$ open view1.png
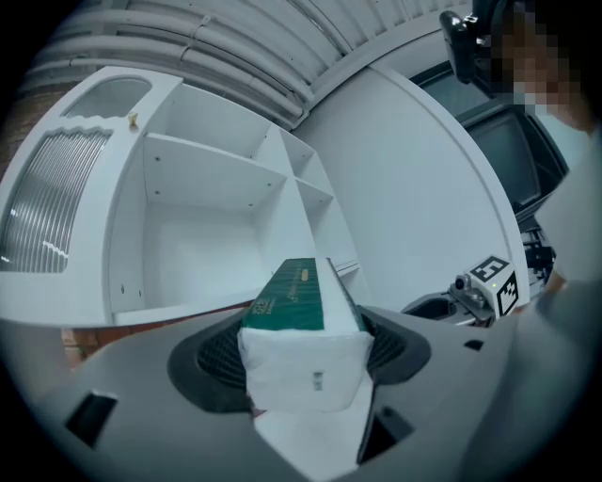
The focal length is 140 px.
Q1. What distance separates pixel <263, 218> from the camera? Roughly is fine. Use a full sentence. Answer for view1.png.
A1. The estimated depth of pixel <263, 218> from the camera is 52 cm.

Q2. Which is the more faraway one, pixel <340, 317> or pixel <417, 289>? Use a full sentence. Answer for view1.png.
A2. Between pixel <340, 317> and pixel <417, 289>, the greater distance from the camera belongs to pixel <417, 289>.

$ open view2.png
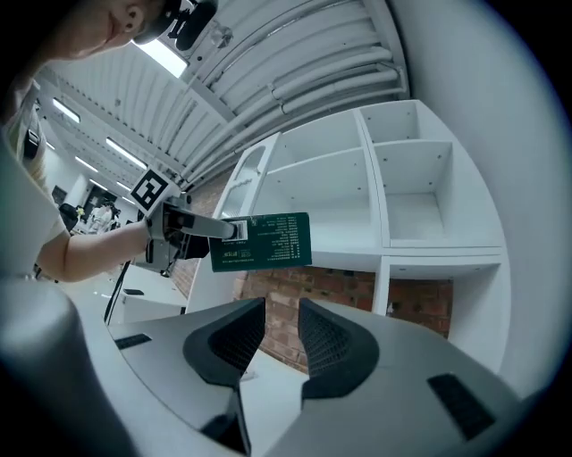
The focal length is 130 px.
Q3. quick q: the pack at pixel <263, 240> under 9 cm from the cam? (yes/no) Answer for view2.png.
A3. No.

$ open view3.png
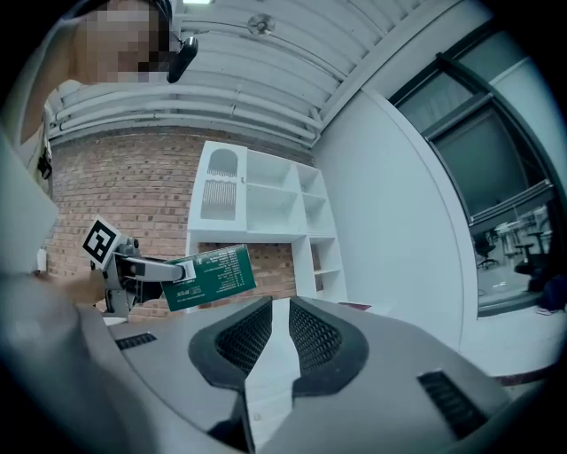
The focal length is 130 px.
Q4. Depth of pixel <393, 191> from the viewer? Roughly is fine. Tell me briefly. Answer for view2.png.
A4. The distance from the camera to pixel <393, 191> is 44 cm.

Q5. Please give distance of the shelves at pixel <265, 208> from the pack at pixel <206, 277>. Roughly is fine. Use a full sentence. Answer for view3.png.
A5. Going straight from the shelves at pixel <265, 208> to the pack at pixel <206, 277> covers 92 cm.

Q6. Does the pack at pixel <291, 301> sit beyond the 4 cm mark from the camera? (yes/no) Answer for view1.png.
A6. Yes.

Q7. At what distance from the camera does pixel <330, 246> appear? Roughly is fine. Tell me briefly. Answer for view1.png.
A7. The camera sees pixel <330, 246> at a depth of 65 cm.

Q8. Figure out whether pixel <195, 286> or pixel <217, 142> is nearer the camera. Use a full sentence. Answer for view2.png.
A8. Comparing how far pixel <217, 142> and pixel <195, 286> are from the camera, the nearer is pixel <195, 286>.

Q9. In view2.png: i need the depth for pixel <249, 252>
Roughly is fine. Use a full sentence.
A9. The distance between the camera and pixel <249, 252> comes out to 20 cm.

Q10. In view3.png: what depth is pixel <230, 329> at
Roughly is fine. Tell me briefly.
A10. Pixel <230, 329> is at a depth of 6 cm.

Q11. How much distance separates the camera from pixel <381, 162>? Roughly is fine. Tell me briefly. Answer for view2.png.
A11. The image puts pixel <381, 162> at a depth of 35 cm.

